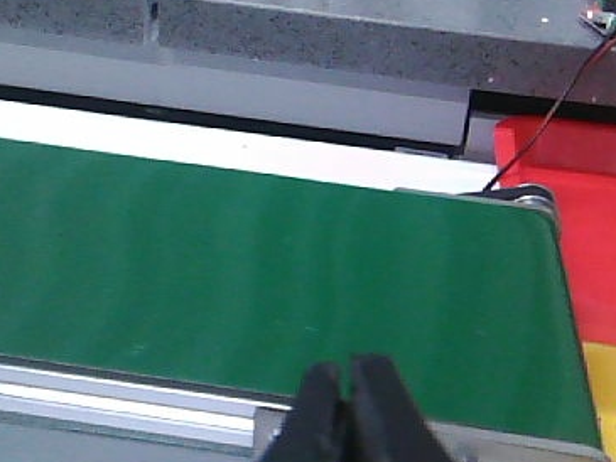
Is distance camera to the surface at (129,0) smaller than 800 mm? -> yes
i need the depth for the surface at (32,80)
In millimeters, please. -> 611
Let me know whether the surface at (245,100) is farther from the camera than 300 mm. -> yes
